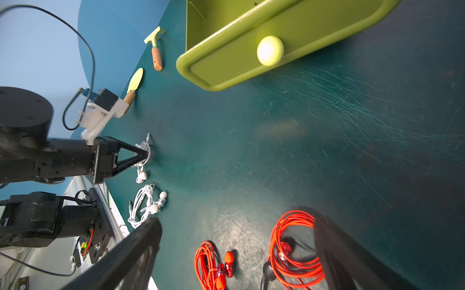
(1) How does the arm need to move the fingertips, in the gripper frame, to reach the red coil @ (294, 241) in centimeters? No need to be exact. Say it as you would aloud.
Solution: Seven centimetres right, nine centimetres down, five centimetres forward
